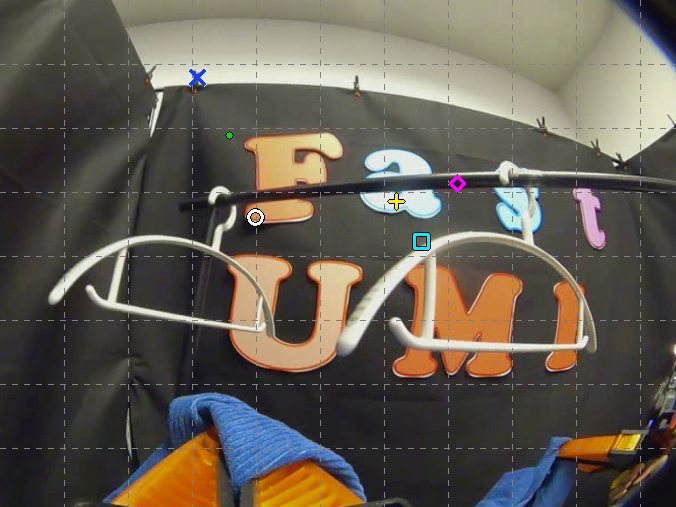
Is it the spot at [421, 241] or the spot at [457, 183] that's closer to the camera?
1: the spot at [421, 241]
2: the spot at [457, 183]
2
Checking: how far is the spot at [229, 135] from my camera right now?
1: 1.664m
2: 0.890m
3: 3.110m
2
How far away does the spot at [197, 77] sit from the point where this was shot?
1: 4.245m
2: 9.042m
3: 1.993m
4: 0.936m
4
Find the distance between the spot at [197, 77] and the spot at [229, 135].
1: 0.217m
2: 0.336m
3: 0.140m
2
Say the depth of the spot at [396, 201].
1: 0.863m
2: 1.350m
1
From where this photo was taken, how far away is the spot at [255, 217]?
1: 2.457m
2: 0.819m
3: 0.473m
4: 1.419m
2
